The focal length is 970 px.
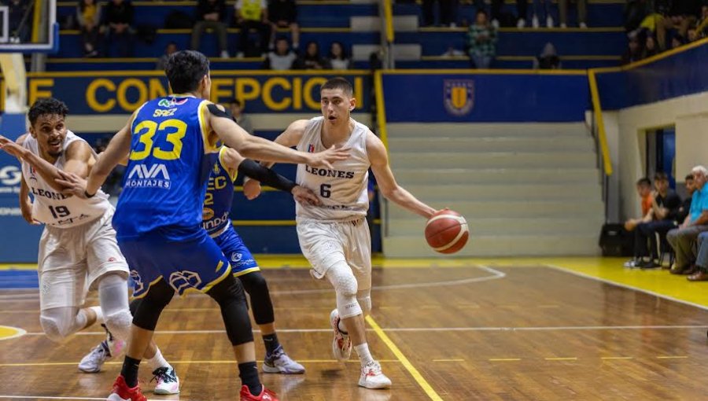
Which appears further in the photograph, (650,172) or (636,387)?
(650,172)

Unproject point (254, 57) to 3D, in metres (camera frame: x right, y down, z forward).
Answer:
(-2.04, -2.93, 19.91)

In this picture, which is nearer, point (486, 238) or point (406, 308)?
point (406, 308)

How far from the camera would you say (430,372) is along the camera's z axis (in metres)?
6.64

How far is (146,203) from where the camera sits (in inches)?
197

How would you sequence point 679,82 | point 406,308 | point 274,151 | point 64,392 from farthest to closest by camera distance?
1. point 679,82
2. point 406,308
3. point 64,392
4. point 274,151

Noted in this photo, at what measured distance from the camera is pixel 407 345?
7852 mm

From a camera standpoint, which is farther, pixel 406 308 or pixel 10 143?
pixel 406 308

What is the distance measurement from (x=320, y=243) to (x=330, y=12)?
1579 cm

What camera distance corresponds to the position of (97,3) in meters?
20.4

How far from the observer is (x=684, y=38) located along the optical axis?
17.4 m

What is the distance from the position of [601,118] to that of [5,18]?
11.1 metres

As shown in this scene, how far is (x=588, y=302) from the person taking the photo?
10844 millimetres

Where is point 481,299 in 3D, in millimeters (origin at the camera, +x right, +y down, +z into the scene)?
(1456, 1133, 11055)

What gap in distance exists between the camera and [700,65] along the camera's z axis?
15.8 metres

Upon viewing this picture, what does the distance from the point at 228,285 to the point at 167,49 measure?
594 inches

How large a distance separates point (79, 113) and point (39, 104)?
42.1 ft

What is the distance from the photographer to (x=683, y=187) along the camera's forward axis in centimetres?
1653

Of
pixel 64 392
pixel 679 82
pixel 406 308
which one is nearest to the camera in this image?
pixel 64 392

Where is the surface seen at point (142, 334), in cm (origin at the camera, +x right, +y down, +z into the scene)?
(-114, 72, 524)

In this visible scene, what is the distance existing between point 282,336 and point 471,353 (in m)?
1.79

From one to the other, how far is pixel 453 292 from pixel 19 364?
19.9 ft

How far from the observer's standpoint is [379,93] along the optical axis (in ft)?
61.2
